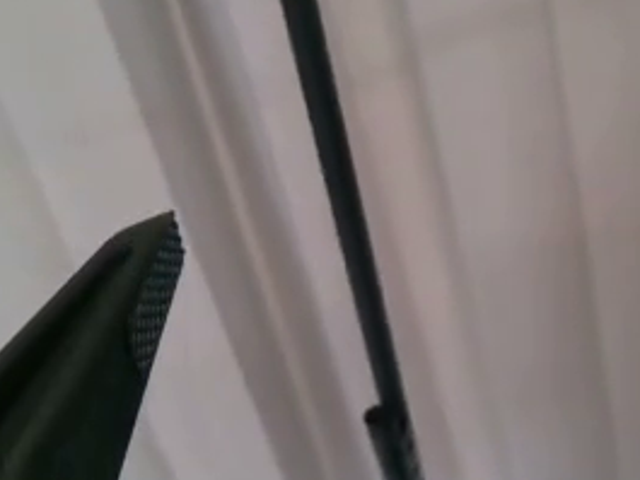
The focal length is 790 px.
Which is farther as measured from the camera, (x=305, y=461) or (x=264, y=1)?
(x=305, y=461)

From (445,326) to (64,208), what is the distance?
510 mm

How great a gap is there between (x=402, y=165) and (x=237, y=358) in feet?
1.07

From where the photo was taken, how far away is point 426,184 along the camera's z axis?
97.6 centimetres

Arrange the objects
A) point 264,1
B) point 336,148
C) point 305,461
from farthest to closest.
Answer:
point 305,461
point 264,1
point 336,148

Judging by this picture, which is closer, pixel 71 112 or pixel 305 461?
pixel 71 112

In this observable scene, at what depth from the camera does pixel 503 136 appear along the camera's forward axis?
944mm

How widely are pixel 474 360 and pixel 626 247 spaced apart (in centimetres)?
26.4

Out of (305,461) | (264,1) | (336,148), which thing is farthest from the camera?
(305,461)

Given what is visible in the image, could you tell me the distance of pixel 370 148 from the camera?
953 millimetres

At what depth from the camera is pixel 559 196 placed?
3.244ft

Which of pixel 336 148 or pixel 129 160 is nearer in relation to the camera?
pixel 336 148

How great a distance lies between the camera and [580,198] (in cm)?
99.2

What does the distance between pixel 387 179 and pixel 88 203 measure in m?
0.35

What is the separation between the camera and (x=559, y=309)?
3.496 feet

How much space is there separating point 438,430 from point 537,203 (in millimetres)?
393

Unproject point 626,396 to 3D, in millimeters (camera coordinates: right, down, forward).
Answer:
(468, 239, 1150)

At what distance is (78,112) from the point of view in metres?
0.88

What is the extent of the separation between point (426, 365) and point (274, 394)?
216 millimetres

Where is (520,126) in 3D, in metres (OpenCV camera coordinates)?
(0.245, -0.139, 0.941)

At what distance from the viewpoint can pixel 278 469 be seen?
1112mm

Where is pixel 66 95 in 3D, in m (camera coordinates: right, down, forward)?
(-0.263, -0.152, 0.869)

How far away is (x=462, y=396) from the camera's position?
113.8 cm
